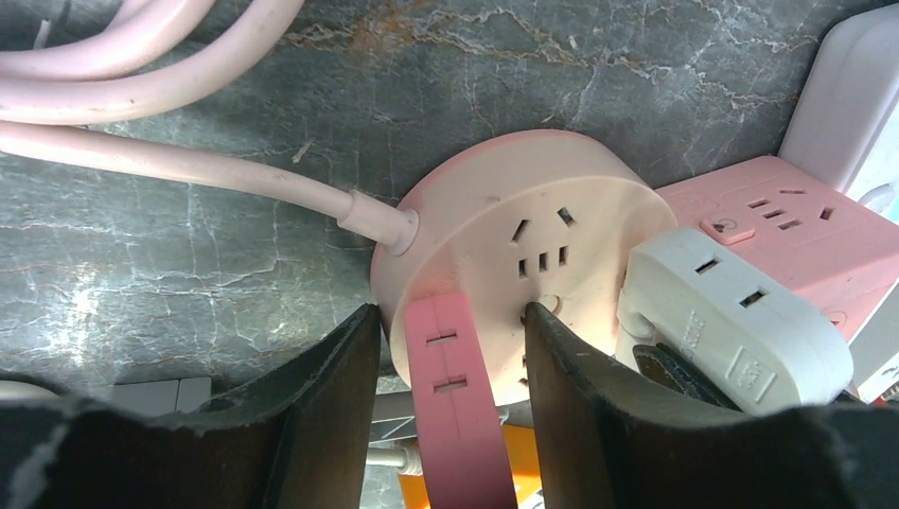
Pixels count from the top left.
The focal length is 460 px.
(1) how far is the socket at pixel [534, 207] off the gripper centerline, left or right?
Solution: Roughly 2.2 cm to the right for the socket at pixel [534, 207].
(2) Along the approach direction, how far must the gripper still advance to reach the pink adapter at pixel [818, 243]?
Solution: That'd be 1.1 cm.
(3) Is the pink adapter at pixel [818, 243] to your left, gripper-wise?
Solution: no
